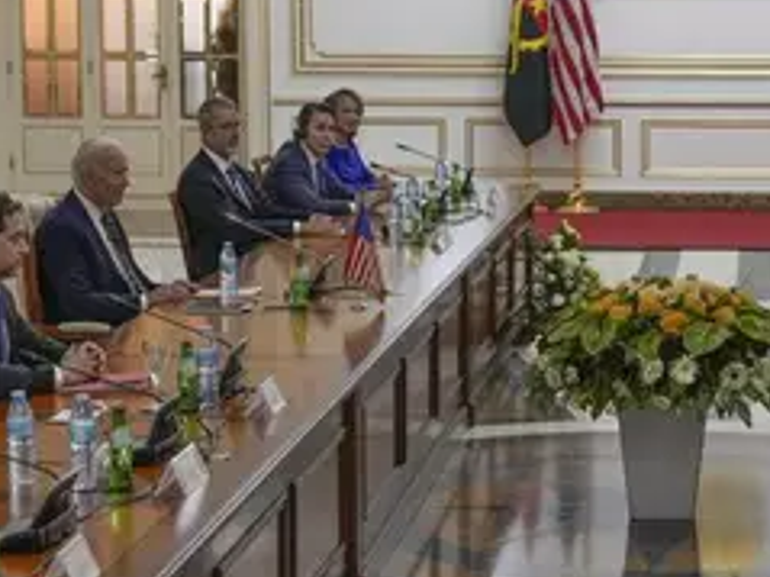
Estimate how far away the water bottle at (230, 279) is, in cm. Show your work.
Edges: (227, 241), (229, 309)
Physical span ≈ 20.7 cm
Span in the image = √((229 - 227)² + (309 - 241)²) = 68 px
Focal length ≈ 2410 px
Distance = focal length · physical span / span in the image = 2410 · 20.7 / 68 = 733.6 cm
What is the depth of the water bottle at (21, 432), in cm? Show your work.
Edges: (17, 390), (22, 464)
Physical span ≈ 15.4 cm
Span in the image = √((22 - 17)² + (464 - 390)²) = 74 px
Distance = focal length · physical span / span in the image = 2410 · 15.4 / 74 = 501.5 cm
